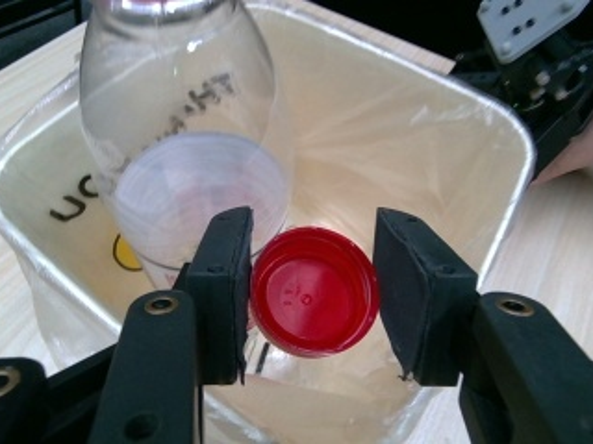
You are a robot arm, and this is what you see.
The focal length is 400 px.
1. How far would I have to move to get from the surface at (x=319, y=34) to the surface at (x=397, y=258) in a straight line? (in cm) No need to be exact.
14 cm
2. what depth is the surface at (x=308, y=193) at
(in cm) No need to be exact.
28 cm
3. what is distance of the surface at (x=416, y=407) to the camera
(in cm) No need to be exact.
10 cm
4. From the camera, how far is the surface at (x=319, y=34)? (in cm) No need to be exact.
19 cm
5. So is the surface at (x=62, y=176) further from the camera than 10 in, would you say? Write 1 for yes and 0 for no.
0
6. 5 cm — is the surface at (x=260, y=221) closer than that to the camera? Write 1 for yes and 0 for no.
0
